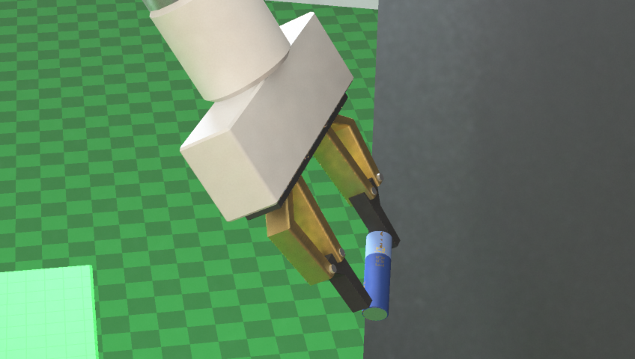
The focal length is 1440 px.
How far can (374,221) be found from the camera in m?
0.80

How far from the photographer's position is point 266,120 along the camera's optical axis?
70.8 centimetres

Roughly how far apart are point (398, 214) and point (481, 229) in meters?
0.22

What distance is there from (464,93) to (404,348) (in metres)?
0.28

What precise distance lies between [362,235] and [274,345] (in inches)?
14.07

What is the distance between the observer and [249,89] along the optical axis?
0.72 metres

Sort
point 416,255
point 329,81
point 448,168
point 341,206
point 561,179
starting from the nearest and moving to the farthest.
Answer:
point 561,179 → point 329,81 → point 448,168 → point 416,255 → point 341,206

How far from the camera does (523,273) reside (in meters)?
0.73

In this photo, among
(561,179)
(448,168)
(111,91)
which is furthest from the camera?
(111,91)

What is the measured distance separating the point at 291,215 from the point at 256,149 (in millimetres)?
43

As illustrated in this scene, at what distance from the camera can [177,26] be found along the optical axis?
70.6 cm

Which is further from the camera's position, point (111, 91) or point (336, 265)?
point (111, 91)

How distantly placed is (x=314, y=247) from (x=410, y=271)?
0.916 feet

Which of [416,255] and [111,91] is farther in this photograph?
[111,91]

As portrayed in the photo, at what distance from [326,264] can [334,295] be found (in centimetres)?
170.8

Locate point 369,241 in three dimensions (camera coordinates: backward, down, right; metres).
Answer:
(-0.790, 0.034, 0.029)

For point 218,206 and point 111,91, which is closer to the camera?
point 218,206

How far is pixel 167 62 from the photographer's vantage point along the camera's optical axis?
3165mm

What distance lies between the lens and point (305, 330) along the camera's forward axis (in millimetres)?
2346

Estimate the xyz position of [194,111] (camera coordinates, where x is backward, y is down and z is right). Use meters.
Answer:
(-2.973, -0.140, -0.255)

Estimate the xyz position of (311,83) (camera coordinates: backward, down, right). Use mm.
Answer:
(-757, -51, -3)

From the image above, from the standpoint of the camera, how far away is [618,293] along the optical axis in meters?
0.60

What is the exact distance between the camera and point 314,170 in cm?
277.9
